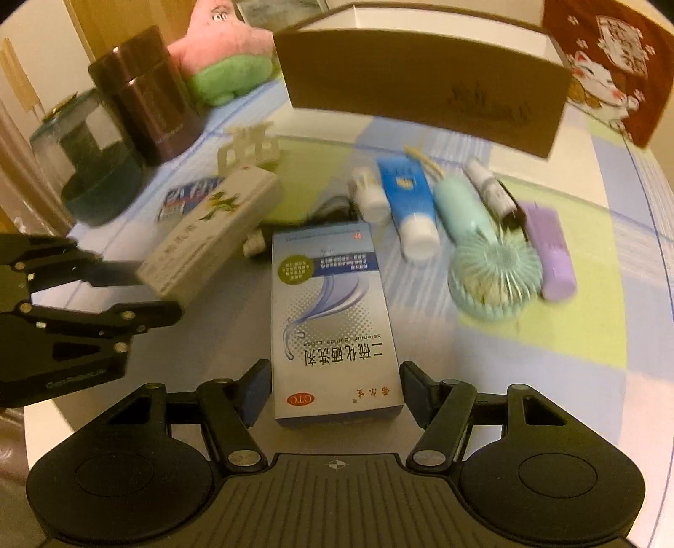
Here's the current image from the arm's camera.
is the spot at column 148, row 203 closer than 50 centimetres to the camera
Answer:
yep
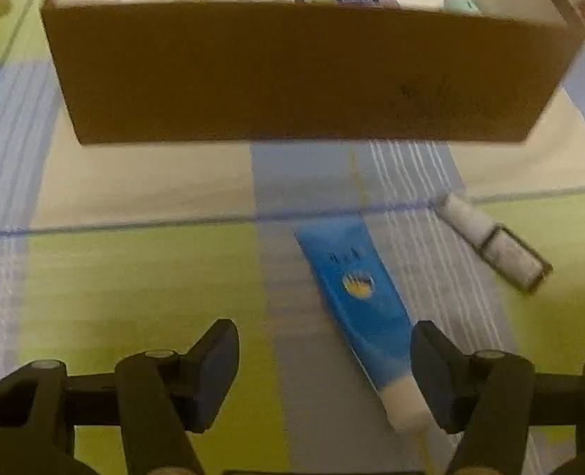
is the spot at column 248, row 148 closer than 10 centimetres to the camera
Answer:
nope
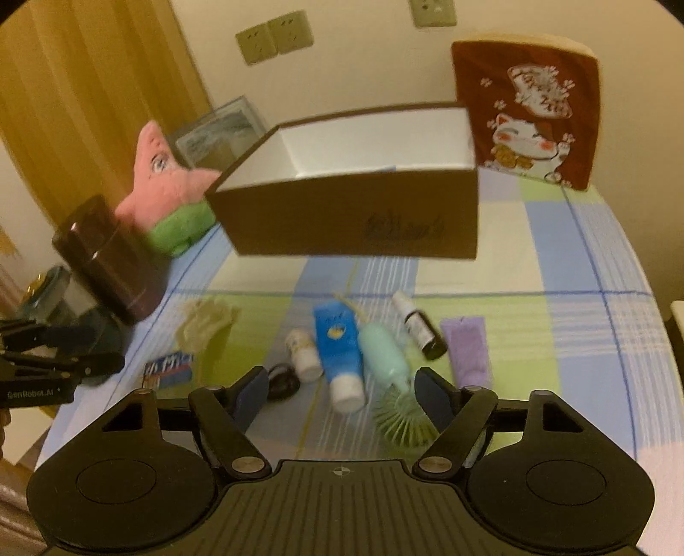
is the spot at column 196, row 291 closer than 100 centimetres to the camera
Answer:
yep
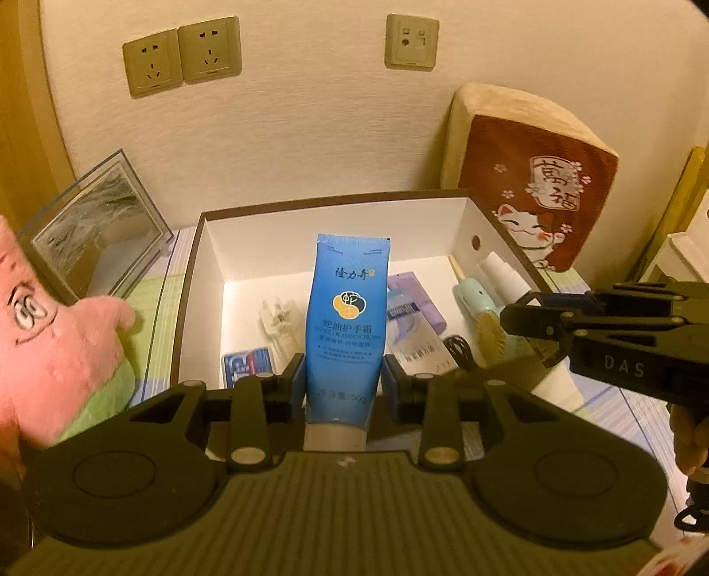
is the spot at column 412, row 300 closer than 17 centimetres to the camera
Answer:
nope
